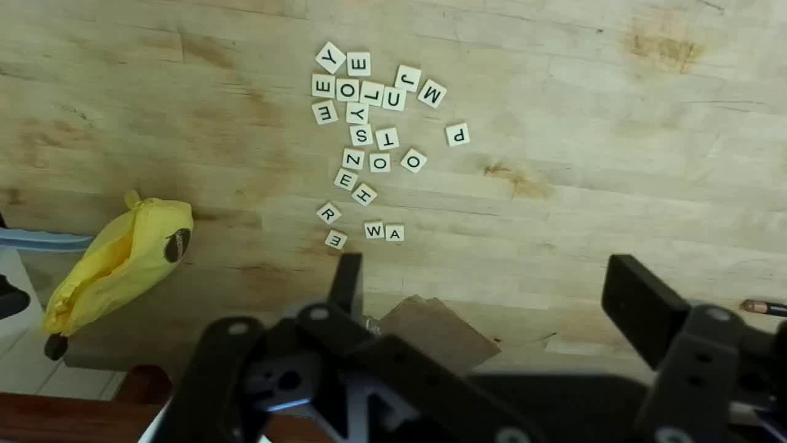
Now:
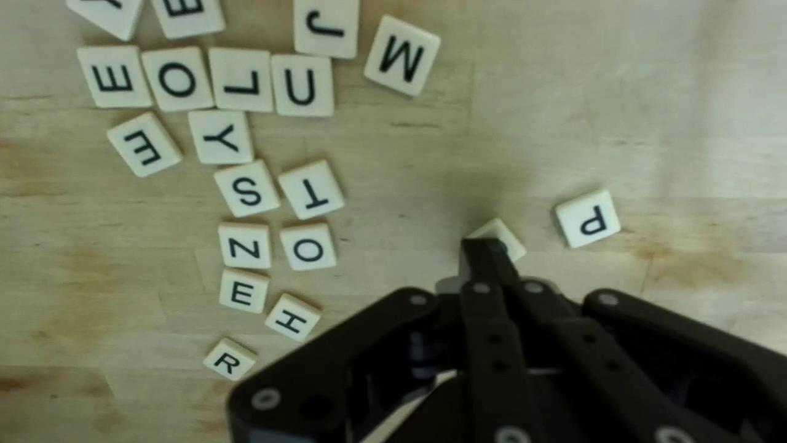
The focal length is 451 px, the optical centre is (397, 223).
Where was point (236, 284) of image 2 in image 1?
[344, 175]
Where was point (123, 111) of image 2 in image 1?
[320, 97]
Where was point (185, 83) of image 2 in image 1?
[350, 91]
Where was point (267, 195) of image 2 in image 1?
[369, 138]
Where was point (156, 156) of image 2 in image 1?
[329, 117]
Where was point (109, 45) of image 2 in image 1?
[325, 74]
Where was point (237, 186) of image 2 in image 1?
[358, 133]
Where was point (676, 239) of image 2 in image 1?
[525, 175]
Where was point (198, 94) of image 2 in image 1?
[354, 96]
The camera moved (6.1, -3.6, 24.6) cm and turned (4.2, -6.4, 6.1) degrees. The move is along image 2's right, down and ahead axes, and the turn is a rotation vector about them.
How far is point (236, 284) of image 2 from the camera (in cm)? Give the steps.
Same point in image 1: (344, 175)
Lens distortion: small
Corrected for the turn = (344, 175) rotated by (-4.2, 6.4, -6.1) degrees = (392, 212)
Shift in x = 392 - 236 = 156 px
Pixels from centre = 392 - 397 = -5 px
Depth = (focal length * move right - pixels from centre * move ahead) / shift = (451 * 6.1 - (-5) * 24.6) / 156 = (2751.1 - (-123)) / 156 = 2874.1 / 156 = 18.4 cm
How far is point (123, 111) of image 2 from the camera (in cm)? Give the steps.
Same point in image 1: (320, 97)
Lens distortion: small
Corrected for the turn = (320, 97) rotated by (-4.2, 6.4, -6.1) degrees = (361, 139)
Shift in x = 361 - 123 = 238 px
Pixels from centre = 361 - 397 = -36 px
Depth = (focal length * move right - pixels from centre * move ahead) / shift = (451 * 6.1 - (-36) * 24.6) / 238 = (2751.1 - (-885.6)) / 238 = 3636.7 / 238 = 15.3 cm
